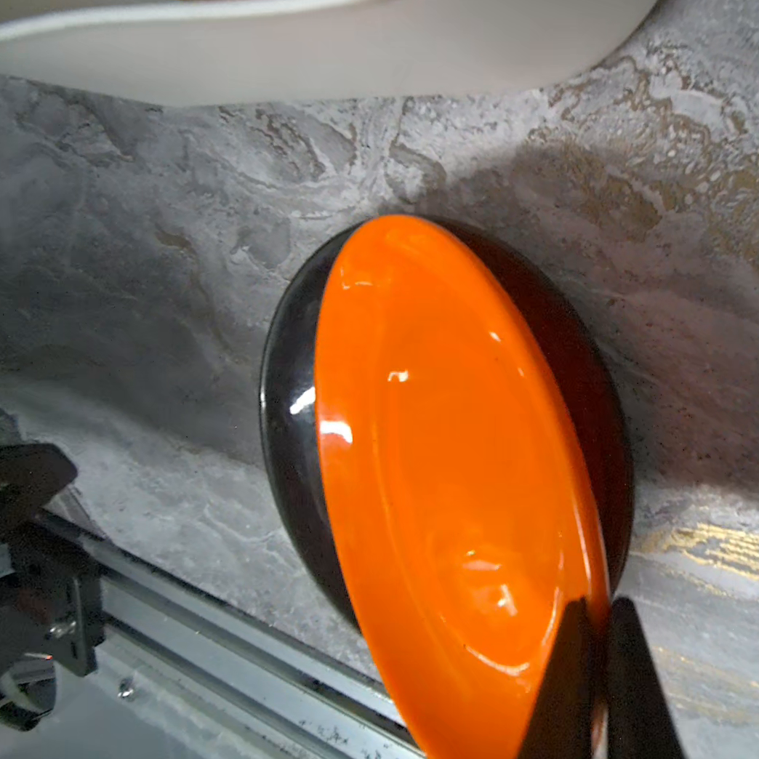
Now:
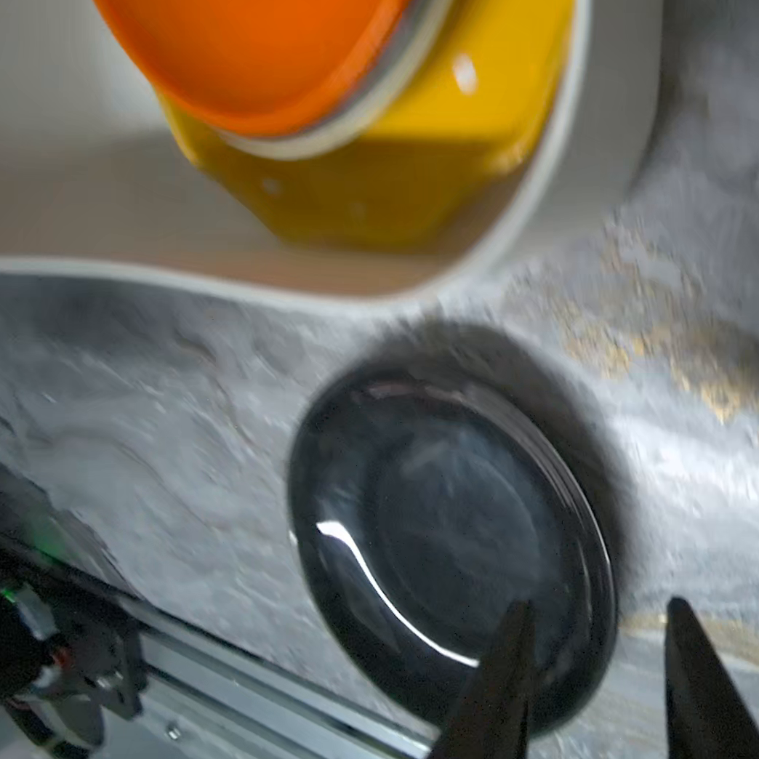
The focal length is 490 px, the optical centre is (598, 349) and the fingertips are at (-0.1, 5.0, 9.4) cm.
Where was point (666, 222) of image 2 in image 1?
[706, 47]
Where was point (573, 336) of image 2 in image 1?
[592, 195]
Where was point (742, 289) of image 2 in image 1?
out of view
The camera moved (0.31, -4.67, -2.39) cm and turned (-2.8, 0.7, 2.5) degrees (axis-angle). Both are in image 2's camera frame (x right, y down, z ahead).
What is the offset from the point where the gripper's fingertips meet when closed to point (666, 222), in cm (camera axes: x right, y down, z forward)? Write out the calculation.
Same point in image 1: (706, 47)
Lens distortion: small
Without the rotation = (706, 47) rotated by (2.8, -0.7, -2.5) degrees = (689, 9)
Parallax in y = 9 - 222 = -213 px
Pixels from centre = 9 - 349 = -340 px
Depth = (focal length * move down - pixels from centre * move ahead) / parallax = (490 * (-4.67) - (-340) * (-2.39)) / (-213) = (-2288.3 - 812.6) / (-213) = -3100.9 / (-213) = 14.6 cm
Right of the camera: about 2.0 cm
Down from the camera: about -3.5 cm
From the fingertips = (right, down, depth) - fingertips = (2.0, -3.5, 14.6) - (-0.1, 5.0, 9.4) = (2.1, -8.5, 5.2) cm
Between the fingers? no
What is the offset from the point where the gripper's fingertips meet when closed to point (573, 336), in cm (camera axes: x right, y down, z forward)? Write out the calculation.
Same point in image 1: (592, 195)
Lens distortion: small
Without the rotation = (592, 195) rotated by (2.8, -0.7, -2.5) degrees = (579, 169)
Parallax in y = 169 - 336 = -167 px
Pixels from centre = 169 - 349 = -180 px
Depth = (focal length * move down - pixels from centre * move ahead) / parallax = (490 * (-4.67) - (-180) * (-2.39)) / (-167) = (-2288.3 - 430.2) / (-167) = -2718.5 / (-167) = 16.3 cm
Right of the camera = (x - centre x) * depth / focal length = (573 - 598) * 16.3 / 490 = -0.8 cm
Down from the camera = (y - centre y) * depth / focal length = (336 - 349) * 16.3 / 490 = -0.4 cm
From the fingertips = (right, down, depth) - fingertips = (-0.8, -0.4, 16.3) - (-0.1, 5.0, 9.4) = (-0.7, -5.4, 6.9) cm
Between the fingers? no
